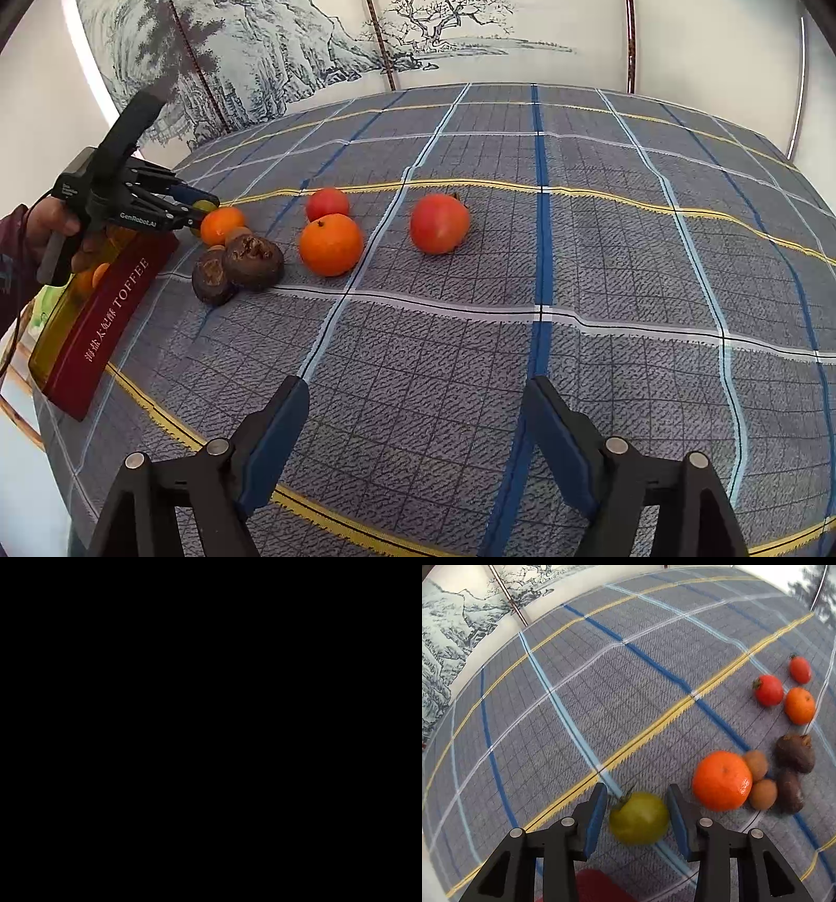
### Compute the norm of the vector from the yellow-green tomato located at 639,819 to the spot at 600,836.
4.4 centimeters

### how far is the spot at 644,704 from the spot at 733,604 in real life
The distance is about 26.8 centimeters.

### I want the one farther from the camera, the yellow-green tomato located at 639,819 or the spot at 743,744.
The spot at 743,744, it's more distant.

### What is the distance between the spot at 578,626 and the spot at 656,702, measured point to point?
About 18.0 centimeters.

### So is the spot at 644,704 further from the camera than 6.3 centimeters, would you say?
yep

### Give the 3D distance separating the spot at 537,666 and the spot at 743,744.
Approximately 24.6 centimeters.

### Tell me which of the spot at 733,604 and the spot at 656,702 sits nearer to the lens.
The spot at 656,702 sits closer.

